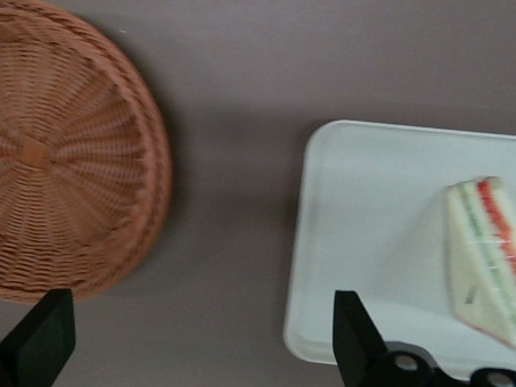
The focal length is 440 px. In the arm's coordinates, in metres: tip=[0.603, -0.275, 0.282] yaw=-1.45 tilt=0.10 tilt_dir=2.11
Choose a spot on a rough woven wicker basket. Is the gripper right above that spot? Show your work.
Rough woven wicker basket: pixel (23, 159)
Going straight down, the gripper lands at: (252, 148)
Error right in the picture: about -0.233 m
Error up in the picture: about -0.012 m
Picture right, in the arm's axes = (cos(yaw), sin(yaw)) = (cos(-1.45), sin(-1.45)) = (0.121, -0.993)
Picture up, in the arm's axes = (-sin(yaw), cos(yaw)) = (0.993, 0.121)
Move = error right * picture right + error up * picture up = -0.233 * (0.121, -0.993) + (-0.012) * (0.993, 0.121) = (-0.040, 0.230) m
New position = tip + move = (0.603, -0.275) + (-0.040, 0.230) = (0.563, -0.045) m
Length of the move = sqrt((-0.040)^2 + 0.230^2) = 0.233 m
Lined up (within 0.02 m)? 0.233 >= 0.02, so no
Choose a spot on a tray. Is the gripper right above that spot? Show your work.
Tray: pixel (369, 239)
Going straight down, the gripper lands at: (252, 148)
Error right in the picture: about 0.118 m
Error up in the picture: about -0.093 m
Picture right, in the arm's axes = (cos(yaw), sin(yaw)) = (cos(-1.45), sin(-1.45)) = (0.121, -0.993)
Picture up, in the arm's axes = (-sin(yaw), cos(yaw)) = (0.993, 0.121)
Move = error right * picture right + error up * picture up = 0.118 * (0.121, -0.993) + (-0.093) * (0.993, 0.121) = (-0.078, -0.128) m
New position = tip + move = (0.603, -0.275) + (-0.078, -0.128) = (0.525, -0.403) m
Length of the move = sqrt((-0.078)^2 + (-0.128)^2) = 0.150 m
Lined up (within 0.02 m)? 0.150 >= 0.02, so no
